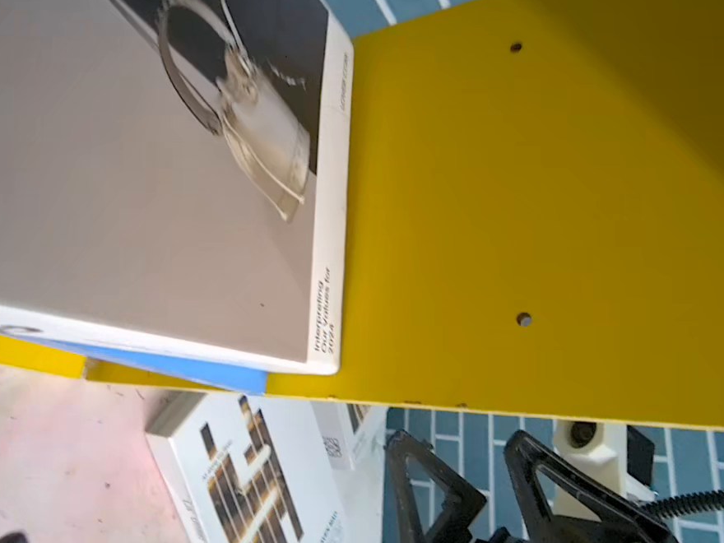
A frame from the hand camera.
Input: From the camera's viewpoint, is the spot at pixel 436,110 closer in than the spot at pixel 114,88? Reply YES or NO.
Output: NO
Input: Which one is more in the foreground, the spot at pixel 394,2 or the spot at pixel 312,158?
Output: Should be the spot at pixel 312,158.
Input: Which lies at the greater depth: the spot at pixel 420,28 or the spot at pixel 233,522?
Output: I think the spot at pixel 233,522.
